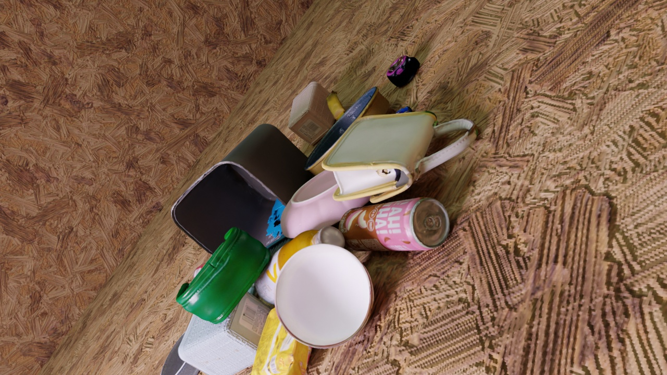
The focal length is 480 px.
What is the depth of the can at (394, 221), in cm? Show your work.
Edge pixels: (339, 224), (449, 224)
Physical span ≈ 13.1 cm
Span in pixels = 449 − 339 = 110 px
Depth = focal length × physical span / span in pixels = 480 × 13.1 / 110 = 57.2 cm
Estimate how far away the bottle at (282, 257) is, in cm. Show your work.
Edge pixels: (257, 294), (337, 228)
Physical span ≈ 14.1 cm
Span in pixels = √((337 − 257)² + (294 − 228)²) = 104 px
Depth = focal length × physical span / span in pixels = 480 × 14.1 / 104 = 65.1 cm
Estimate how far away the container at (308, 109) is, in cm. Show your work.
Edge pixels: (328, 91), (292, 131)
Physical span ≈ 12.7 cm
Span in pixels = √((328 − 292)² + (131 − 91)²) = 54 px
Depth = focal length × physical span / span in pixels = 480 × 12.7 / 54 = 112.9 cm
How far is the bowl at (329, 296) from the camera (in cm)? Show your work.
Edge pixels: (324, 243), (324, 348)
Physical span ≈ 12.1 cm
Span in pixels = 348 − 243 = 105 px
Depth = focal length × physical span / span in pixels = 480 × 12.1 / 105 = 55.3 cm
